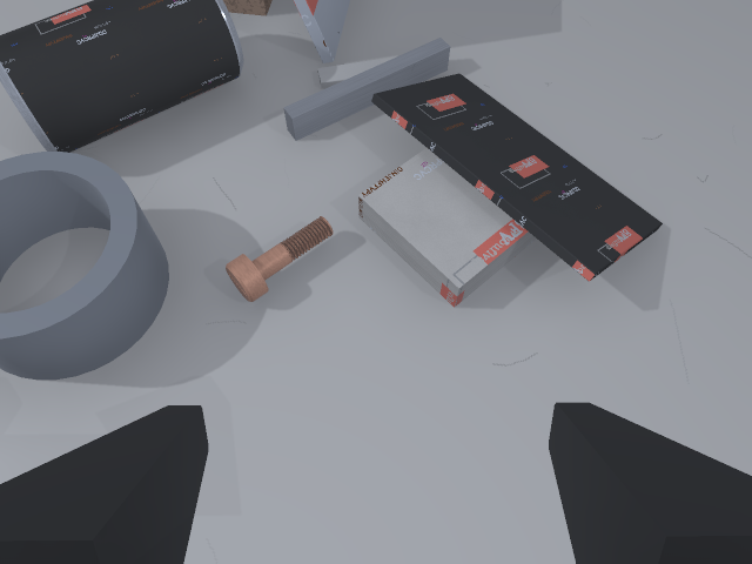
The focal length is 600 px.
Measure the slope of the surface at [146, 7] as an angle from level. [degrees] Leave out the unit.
17

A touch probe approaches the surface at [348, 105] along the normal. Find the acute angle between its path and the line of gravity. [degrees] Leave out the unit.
90

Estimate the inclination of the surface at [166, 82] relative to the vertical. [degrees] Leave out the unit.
3

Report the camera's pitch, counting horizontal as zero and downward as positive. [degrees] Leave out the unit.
61

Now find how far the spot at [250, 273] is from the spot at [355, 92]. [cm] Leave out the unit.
13.6

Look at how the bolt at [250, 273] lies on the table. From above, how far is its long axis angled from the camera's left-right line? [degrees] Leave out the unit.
40

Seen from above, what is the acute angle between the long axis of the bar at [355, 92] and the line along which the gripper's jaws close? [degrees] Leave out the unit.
32

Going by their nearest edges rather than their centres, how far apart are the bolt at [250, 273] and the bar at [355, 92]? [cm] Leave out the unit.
6.7

